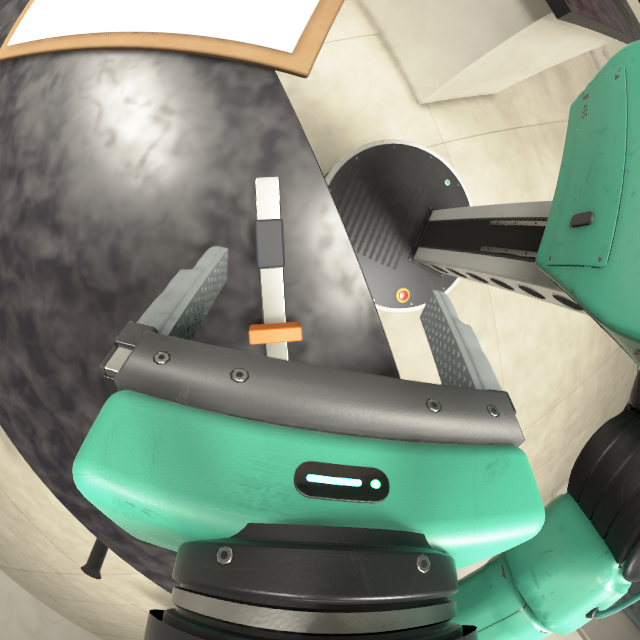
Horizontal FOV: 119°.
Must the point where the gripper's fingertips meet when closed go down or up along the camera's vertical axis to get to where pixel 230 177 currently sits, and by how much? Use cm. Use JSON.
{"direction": "up", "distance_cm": 11.8}

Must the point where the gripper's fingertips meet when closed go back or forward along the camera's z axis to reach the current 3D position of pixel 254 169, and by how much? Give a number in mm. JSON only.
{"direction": "forward", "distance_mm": 107}

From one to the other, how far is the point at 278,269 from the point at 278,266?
0.060 ft

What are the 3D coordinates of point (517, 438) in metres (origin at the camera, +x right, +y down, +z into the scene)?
(0.055, 0.033, 0.070)

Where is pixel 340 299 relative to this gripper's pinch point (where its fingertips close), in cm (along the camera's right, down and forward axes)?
(1.6, -0.2, 15.4)

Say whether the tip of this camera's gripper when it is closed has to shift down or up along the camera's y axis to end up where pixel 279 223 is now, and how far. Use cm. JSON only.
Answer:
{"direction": "up", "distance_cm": 6.6}

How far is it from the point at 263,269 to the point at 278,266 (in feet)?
0.075

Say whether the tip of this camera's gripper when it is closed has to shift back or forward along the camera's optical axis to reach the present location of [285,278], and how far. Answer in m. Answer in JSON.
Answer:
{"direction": "forward", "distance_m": 0.140}

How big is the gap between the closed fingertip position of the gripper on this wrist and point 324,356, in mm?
178

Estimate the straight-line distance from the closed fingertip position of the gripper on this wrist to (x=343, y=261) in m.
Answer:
0.151

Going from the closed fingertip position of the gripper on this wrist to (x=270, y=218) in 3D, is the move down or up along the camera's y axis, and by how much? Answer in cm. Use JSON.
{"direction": "up", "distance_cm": 7.6}

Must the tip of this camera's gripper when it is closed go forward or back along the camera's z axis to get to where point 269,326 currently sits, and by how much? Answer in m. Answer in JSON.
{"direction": "forward", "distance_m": 0.129}

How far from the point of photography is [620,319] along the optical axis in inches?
5.46

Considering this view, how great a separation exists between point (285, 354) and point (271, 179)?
175mm

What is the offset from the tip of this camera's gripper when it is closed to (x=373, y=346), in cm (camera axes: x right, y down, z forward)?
(5.4, 4.9, 17.4)

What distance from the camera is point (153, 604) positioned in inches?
67.33

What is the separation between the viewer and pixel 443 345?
136 millimetres

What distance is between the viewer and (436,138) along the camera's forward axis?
1.113 metres

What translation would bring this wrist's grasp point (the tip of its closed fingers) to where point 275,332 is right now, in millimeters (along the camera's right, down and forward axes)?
(-46, 31, 121)

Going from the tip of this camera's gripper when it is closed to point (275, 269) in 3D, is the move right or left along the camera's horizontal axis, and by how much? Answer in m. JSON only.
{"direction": "left", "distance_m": 0.048}
